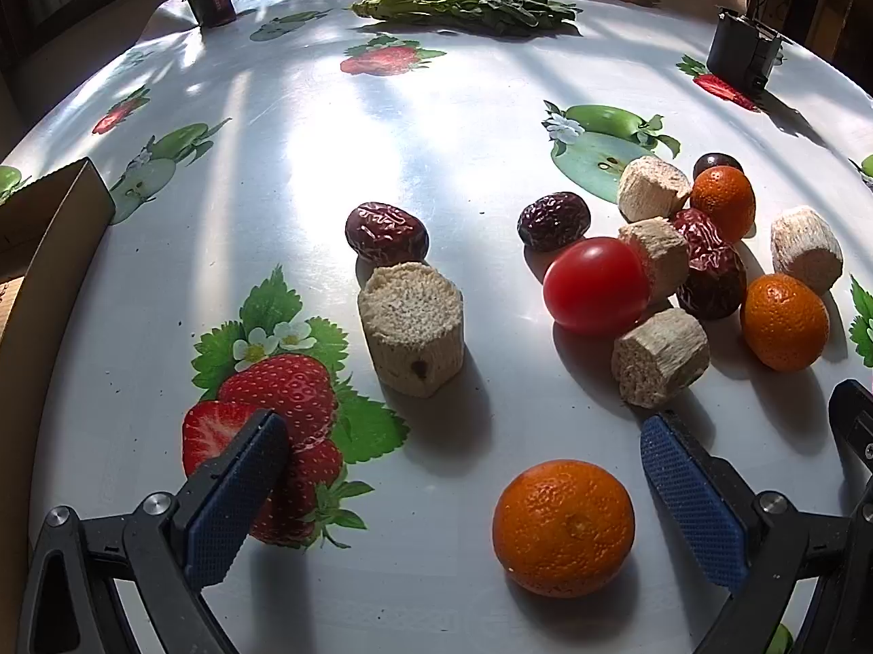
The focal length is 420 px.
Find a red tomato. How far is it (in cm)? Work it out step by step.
Position in the image: (597, 284)
Endpoints: (596, 238), (596, 335)
Size in pixels = 335 − 238 = 97 px
True size ≈ 2.9 cm
Depth = focal length × true size ÷ size in pixels = 420 × 2.9 ÷ 97 = 12.6 cm
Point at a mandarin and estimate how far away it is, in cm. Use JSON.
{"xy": [722, 193], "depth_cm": 13.8}
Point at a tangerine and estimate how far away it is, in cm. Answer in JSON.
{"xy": [563, 521], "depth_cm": 7.6}
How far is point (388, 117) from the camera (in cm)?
20.8
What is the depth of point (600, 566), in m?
0.071
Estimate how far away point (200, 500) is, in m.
0.064
